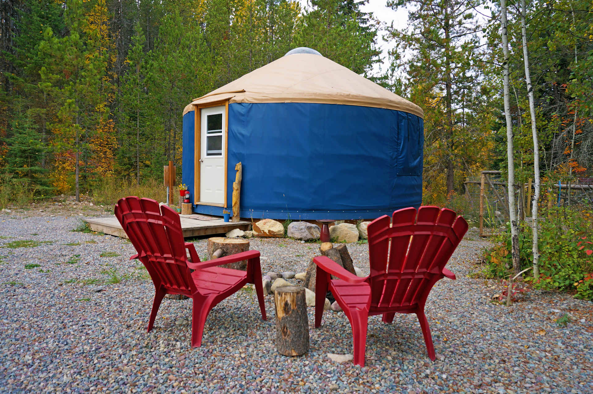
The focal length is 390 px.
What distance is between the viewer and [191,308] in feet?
8.53

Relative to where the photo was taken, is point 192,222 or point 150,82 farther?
point 150,82

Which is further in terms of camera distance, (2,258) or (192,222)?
(192,222)

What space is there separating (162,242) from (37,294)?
1513 mm

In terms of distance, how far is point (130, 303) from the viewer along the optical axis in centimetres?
268

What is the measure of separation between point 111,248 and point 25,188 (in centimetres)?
606

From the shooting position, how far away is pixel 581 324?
2373mm

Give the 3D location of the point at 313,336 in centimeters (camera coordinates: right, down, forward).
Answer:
(10, 78, 218)

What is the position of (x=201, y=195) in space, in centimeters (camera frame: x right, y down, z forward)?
(-158, -2, 648)

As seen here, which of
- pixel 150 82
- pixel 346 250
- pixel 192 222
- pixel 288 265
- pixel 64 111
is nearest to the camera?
pixel 346 250

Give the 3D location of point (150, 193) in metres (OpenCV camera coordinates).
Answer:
(-3.42, -0.08, 9.15)

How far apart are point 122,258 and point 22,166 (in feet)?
23.7

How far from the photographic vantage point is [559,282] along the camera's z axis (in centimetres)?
290

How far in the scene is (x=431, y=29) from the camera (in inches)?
366

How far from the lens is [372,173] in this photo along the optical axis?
5957mm

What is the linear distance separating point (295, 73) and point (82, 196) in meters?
7.62

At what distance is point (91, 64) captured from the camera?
31.7 feet

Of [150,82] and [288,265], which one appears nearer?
[288,265]

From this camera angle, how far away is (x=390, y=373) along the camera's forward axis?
179 centimetres

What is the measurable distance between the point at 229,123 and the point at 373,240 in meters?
4.62

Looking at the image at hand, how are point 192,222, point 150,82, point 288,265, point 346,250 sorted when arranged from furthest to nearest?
point 150,82 → point 192,222 → point 288,265 → point 346,250

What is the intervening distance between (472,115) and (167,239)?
9.71 metres

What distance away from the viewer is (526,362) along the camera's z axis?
189 cm
